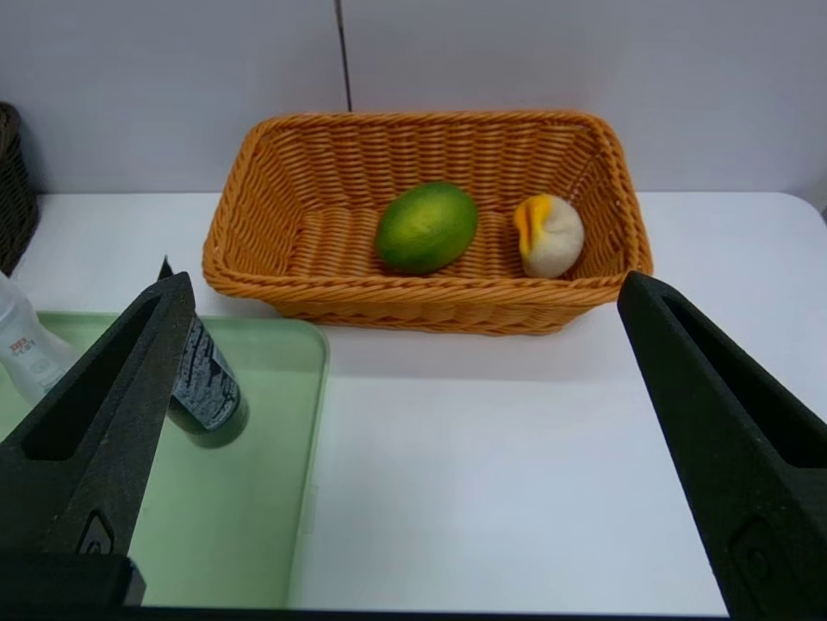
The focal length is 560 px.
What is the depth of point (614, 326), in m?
0.427
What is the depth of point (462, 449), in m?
0.377
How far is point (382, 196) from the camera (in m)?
0.503
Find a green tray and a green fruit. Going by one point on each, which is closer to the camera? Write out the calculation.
Green tray: at (215, 536), depth ≈ 35.3 cm
Green fruit: at (430, 218), depth ≈ 41.2 cm
Compare the depths: 35.3 < 41.2
Closer to the camera: green tray
